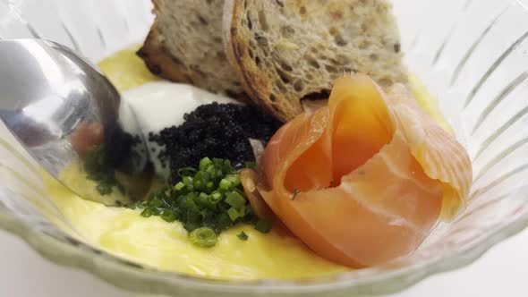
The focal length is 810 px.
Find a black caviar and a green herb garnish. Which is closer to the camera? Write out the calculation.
Black caviar: pixel (214, 135), depth ≈ 24.0 cm
Green herb garnish: pixel (203, 200), depth ≈ 21.2 cm
Compare the depths: 21.2 < 24.0
Closer: green herb garnish
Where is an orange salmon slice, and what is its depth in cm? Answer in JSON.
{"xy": [364, 174], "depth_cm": 20.2}
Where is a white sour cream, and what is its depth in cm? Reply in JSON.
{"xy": [163, 109], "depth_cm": 25.5}
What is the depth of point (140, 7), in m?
0.304
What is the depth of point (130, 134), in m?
0.245
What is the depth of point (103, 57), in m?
0.286
